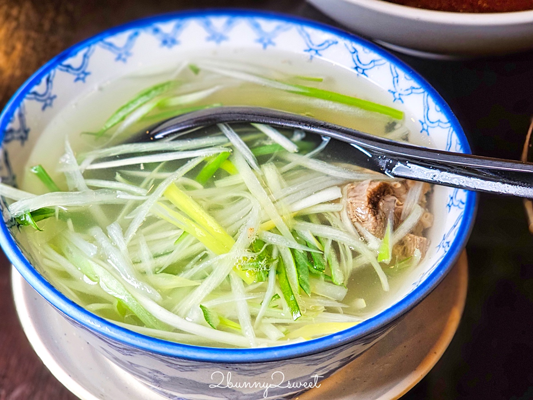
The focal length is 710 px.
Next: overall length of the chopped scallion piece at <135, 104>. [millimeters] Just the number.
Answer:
34
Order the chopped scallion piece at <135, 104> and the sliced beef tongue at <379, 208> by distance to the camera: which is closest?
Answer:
sliced beef tongue
